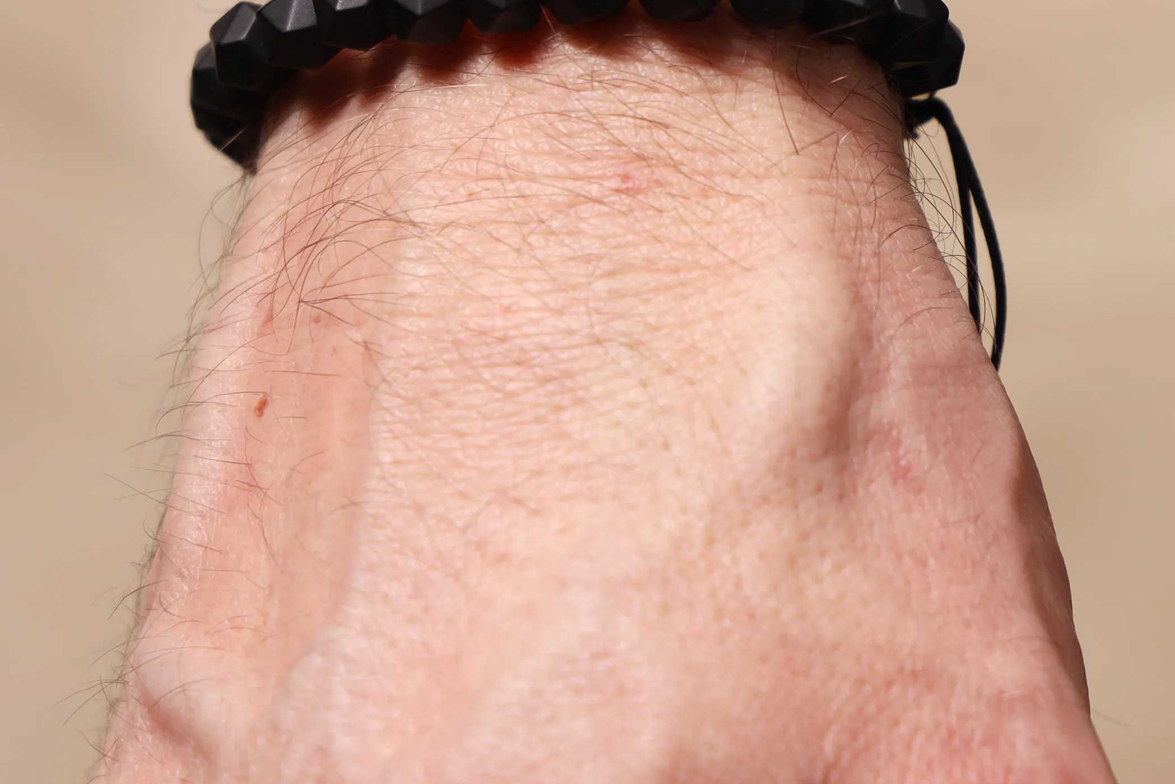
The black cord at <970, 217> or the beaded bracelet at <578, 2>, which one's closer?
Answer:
Pretty sure it's the beaded bracelet.
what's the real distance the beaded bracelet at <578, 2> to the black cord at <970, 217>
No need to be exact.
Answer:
About 2 inches, straight-line.
